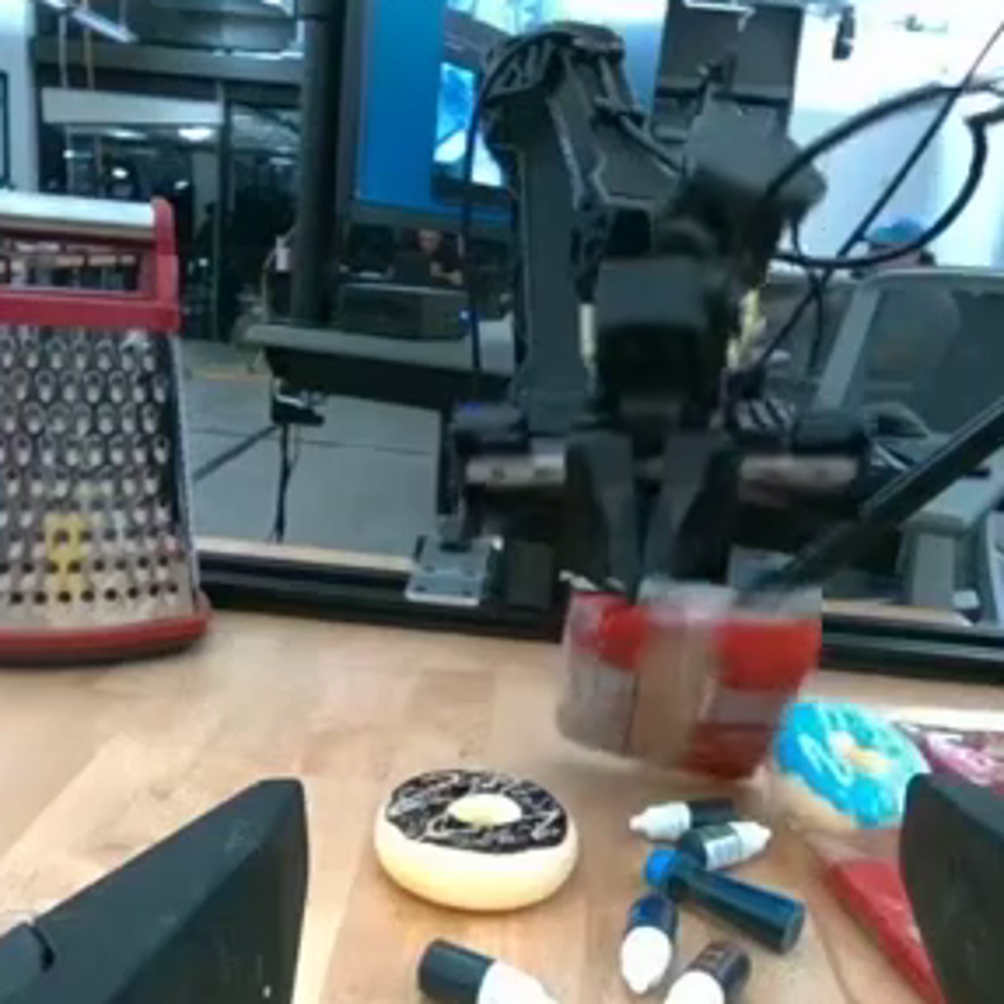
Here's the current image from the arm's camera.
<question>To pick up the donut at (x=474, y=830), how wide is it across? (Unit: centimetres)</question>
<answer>7.9 centimetres</answer>
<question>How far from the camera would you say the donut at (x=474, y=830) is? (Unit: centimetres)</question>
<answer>45.0 centimetres</answer>
